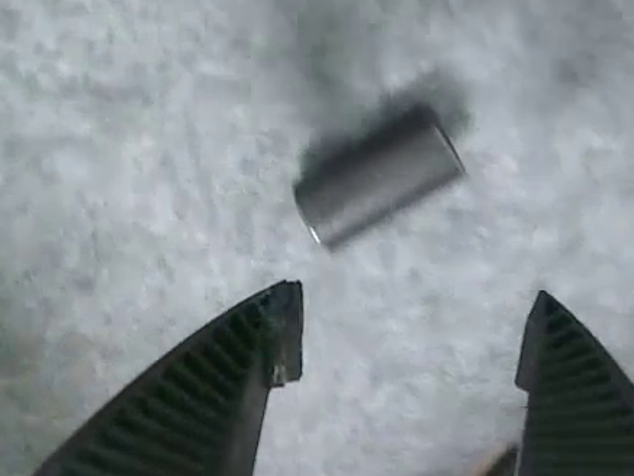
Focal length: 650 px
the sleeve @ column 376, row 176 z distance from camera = 13.4 cm.
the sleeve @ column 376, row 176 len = 3.5 cm.
